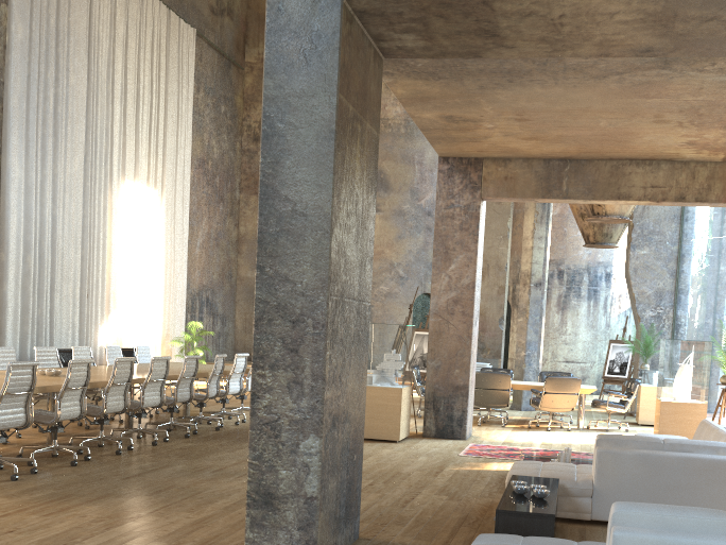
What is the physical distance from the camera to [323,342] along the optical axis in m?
5.33

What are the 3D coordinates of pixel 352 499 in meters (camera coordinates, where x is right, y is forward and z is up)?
(-0.07, 6.11, -1.51)

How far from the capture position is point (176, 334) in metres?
23.6

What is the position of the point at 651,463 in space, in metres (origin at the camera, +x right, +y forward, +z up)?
(2.25, 7.08, -1.47)

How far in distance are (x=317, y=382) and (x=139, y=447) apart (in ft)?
18.6

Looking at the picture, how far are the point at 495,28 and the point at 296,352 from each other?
7.37 feet

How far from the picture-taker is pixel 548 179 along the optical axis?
12742 mm

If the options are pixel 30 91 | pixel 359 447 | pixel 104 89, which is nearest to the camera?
pixel 359 447

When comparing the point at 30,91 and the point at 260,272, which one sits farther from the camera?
the point at 30,91

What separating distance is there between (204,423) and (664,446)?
7680 millimetres

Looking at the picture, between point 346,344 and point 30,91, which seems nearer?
point 346,344

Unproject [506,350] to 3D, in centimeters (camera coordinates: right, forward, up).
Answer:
(413, 2665, -221)

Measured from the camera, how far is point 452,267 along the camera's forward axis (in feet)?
42.5

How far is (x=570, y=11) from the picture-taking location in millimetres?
5409

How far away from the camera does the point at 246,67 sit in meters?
28.5

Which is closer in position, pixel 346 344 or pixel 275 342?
pixel 275 342

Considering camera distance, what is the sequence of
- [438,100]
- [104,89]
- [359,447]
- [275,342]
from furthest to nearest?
[104,89], [438,100], [359,447], [275,342]

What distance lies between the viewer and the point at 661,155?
12116 millimetres

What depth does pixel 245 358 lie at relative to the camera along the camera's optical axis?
44.6 feet

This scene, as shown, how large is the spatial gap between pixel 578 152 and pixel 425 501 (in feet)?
19.8

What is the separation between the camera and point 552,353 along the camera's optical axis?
25658mm

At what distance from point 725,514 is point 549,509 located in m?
1.85

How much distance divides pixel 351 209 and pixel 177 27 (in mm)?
19043
